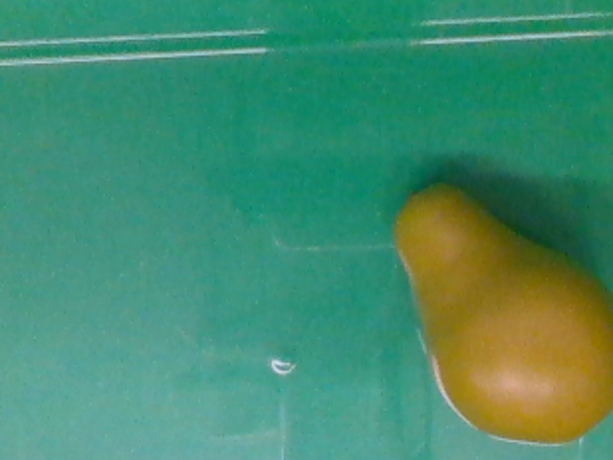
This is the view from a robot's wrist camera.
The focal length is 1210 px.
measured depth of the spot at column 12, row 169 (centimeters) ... 44.5
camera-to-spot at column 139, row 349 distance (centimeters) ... 45.4
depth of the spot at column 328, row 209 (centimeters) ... 44.6
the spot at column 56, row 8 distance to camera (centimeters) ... 42.6
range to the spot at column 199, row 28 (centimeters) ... 43.6
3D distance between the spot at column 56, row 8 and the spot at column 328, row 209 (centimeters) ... 12.0
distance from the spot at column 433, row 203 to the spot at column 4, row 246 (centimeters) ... 15.9
